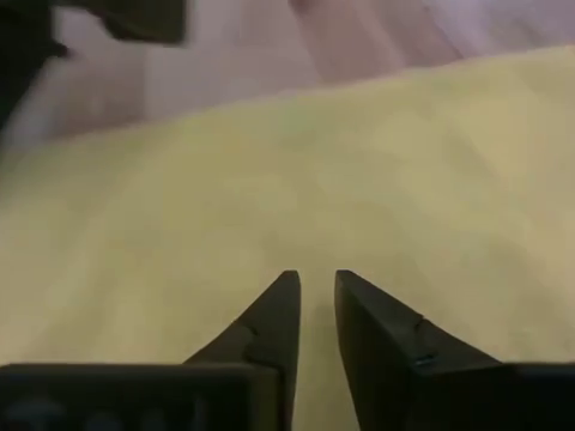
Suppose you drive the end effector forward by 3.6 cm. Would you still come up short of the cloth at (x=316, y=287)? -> no
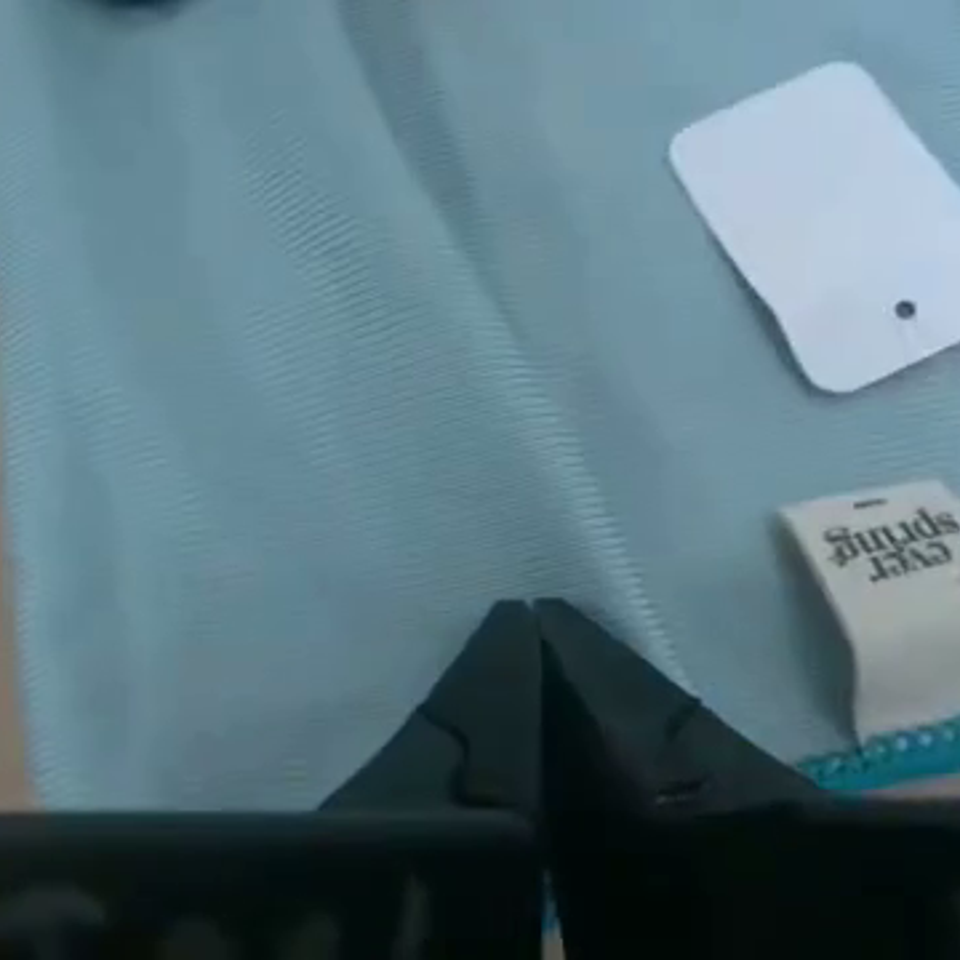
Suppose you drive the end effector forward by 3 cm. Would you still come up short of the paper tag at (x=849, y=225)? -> yes
